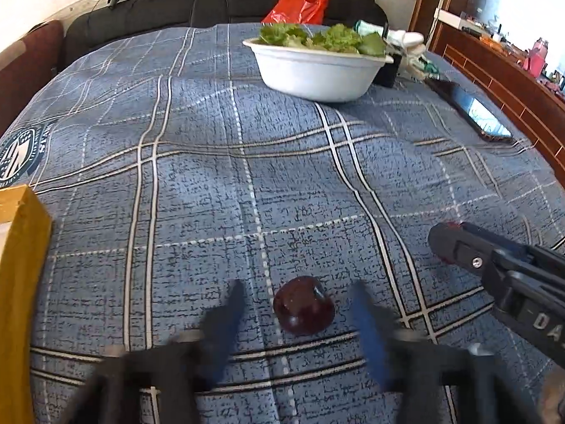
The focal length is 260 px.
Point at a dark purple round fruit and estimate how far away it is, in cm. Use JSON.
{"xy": [304, 305], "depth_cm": 11.1}
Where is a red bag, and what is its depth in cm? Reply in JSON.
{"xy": [300, 3], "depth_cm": 68.8}
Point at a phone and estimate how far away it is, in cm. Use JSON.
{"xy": [480, 116], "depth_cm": 27.3}
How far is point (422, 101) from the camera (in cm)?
27.3
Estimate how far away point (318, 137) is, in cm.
19.8
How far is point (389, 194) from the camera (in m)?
0.182
